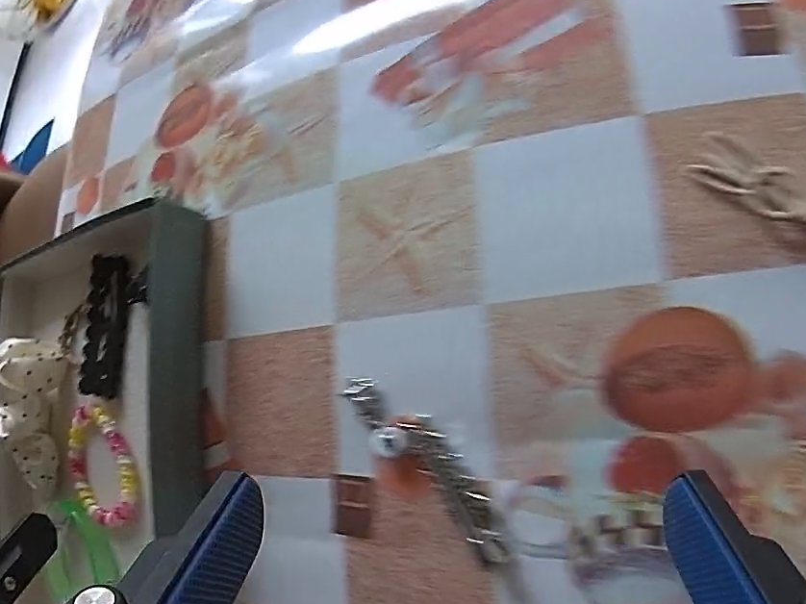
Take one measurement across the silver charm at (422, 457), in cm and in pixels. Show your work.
Real size ≈ 8.7 cm
Edge pixels: (348, 381), (507, 543)
Apparent size = √((507 - 348)² + (543 - 381)²) = 227 px
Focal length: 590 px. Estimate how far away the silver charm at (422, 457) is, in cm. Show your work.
Distance = focal length · real size / apparent size = 590 · 8.7 / 227 = 22.6 cm
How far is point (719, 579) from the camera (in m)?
0.084
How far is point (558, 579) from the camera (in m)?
0.191
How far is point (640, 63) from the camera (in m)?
0.204
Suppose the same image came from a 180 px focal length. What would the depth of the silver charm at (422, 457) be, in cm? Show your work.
Distance = focal length · real size / apparent size = 180 · 8.7 / 227 = 6.9 cm
